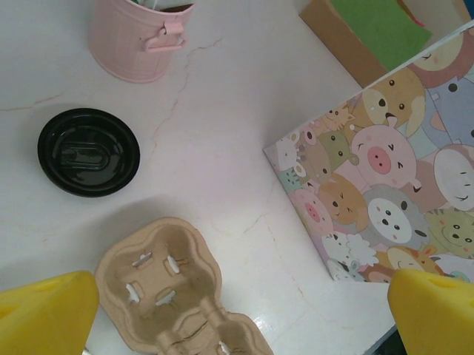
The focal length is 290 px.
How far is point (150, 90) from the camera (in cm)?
35.0
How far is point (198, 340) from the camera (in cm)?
26.0
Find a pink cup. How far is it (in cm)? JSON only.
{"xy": [134, 41], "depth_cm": 27.7}
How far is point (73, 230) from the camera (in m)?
0.276
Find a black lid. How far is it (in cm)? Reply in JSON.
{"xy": [87, 148], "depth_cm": 29.1}
